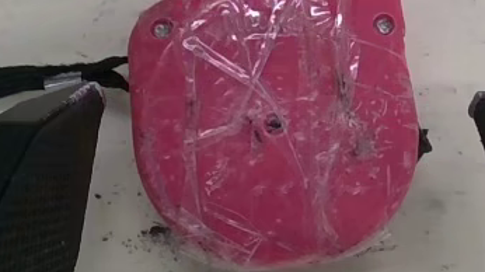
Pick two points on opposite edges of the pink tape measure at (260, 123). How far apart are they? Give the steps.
Real size ≈ 5.2 cm
Opposite edges: (133, 141), (414, 103)
Apparent size = √((414 - 133)² + (141 - 103)²) = 284 px
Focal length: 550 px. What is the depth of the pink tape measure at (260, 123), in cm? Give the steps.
Depth = focal length × real size / apparent size = 550 × 5.2 / 284 = 10.1 cm
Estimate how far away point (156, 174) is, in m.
0.097
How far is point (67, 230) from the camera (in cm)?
8.2
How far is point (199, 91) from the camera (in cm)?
10.0
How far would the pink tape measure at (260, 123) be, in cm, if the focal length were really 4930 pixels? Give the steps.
Depth = focal length × real size / apparent size = 4930 × 5.2 / 284 = 90.3 cm
